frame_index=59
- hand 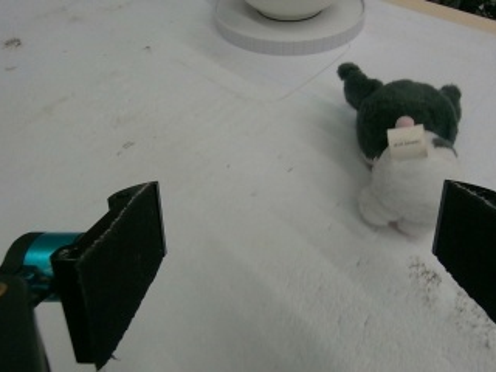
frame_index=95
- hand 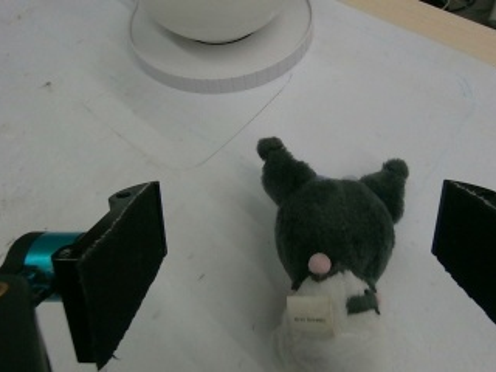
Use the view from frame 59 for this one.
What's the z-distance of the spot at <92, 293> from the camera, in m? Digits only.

0.067

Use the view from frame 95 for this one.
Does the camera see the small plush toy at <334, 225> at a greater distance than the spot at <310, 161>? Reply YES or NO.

NO

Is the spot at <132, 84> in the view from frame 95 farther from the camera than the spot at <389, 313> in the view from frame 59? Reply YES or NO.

YES

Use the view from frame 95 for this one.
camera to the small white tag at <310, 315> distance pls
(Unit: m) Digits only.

0.131

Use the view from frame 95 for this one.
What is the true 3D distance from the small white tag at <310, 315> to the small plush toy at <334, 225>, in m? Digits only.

0.043

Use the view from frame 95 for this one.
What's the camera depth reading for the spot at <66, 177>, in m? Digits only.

0.244

